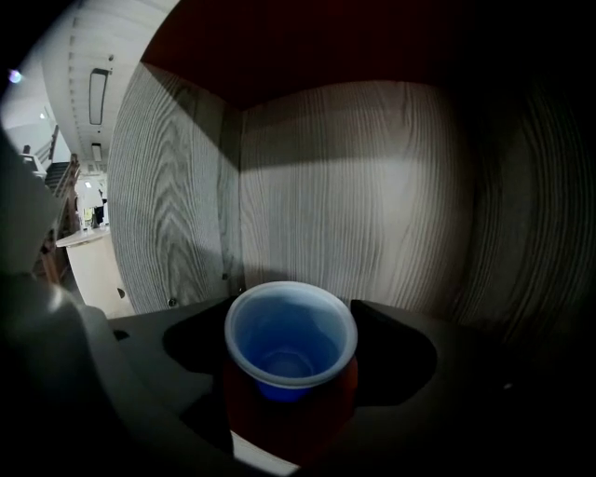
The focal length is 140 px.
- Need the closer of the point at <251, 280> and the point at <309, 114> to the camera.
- the point at <309, 114>
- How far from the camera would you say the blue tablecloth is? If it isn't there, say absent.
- absent
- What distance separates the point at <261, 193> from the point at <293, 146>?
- 2.4 in
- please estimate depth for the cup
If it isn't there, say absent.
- 4.3 in
